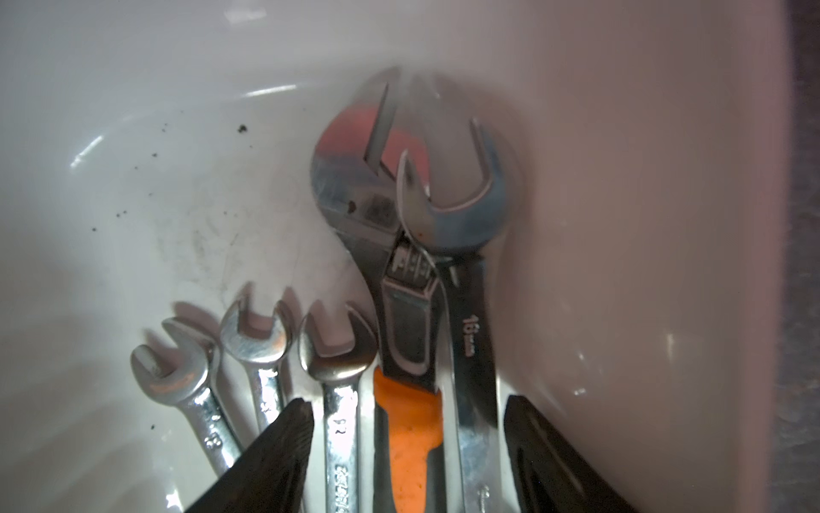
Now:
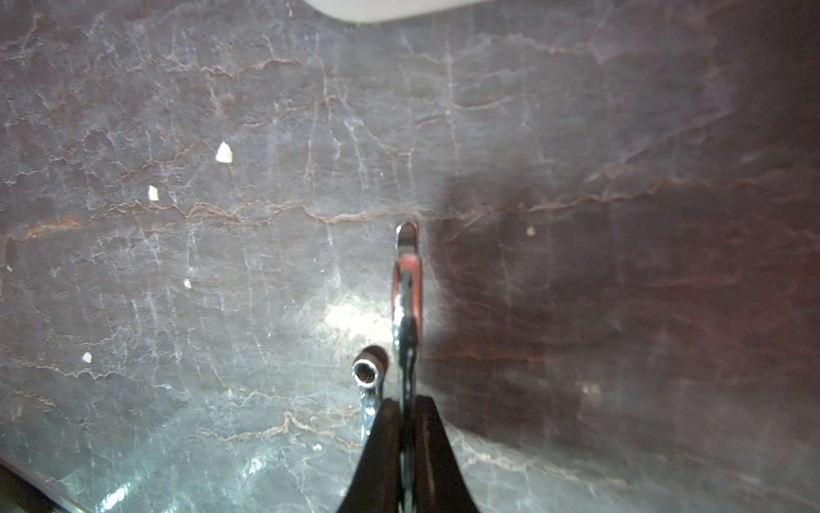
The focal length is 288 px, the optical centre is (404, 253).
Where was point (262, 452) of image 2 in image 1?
out of view
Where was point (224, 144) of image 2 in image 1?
out of view
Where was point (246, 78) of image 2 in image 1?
out of view
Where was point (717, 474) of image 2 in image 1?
out of view
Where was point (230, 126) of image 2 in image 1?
out of view
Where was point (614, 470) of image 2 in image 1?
out of view
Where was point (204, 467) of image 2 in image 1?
out of view
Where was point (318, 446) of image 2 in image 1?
out of view
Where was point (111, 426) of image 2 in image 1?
out of view
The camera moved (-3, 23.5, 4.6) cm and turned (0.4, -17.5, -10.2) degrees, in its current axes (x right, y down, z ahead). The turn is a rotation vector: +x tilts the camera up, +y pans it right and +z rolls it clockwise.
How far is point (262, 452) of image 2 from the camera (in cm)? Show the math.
Match in image 1: out of view, so can't triangulate
Estimated depth ≈ 14.2 cm
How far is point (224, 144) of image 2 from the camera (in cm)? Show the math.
Match in image 1: out of view, so can't triangulate
Estimated depth ≈ 12.3 cm
